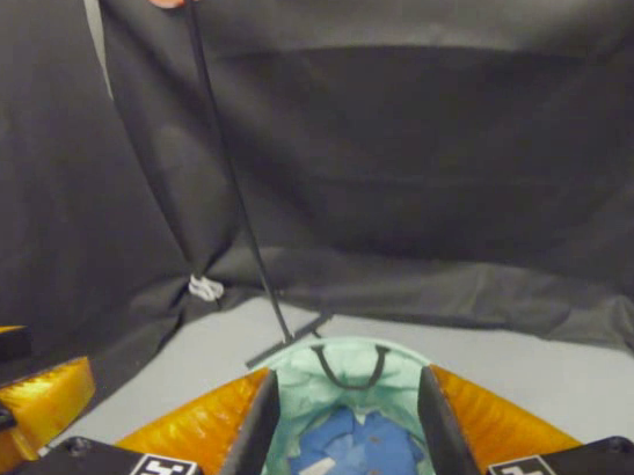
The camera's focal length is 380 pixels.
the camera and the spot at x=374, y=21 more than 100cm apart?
nope
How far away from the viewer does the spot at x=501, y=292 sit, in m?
about 0.929m
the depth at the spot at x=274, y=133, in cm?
about 81.5cm
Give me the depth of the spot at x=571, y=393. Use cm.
about 74.3cm
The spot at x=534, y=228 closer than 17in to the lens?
nope
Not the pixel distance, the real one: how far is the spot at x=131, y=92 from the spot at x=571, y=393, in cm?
about 150.5cm
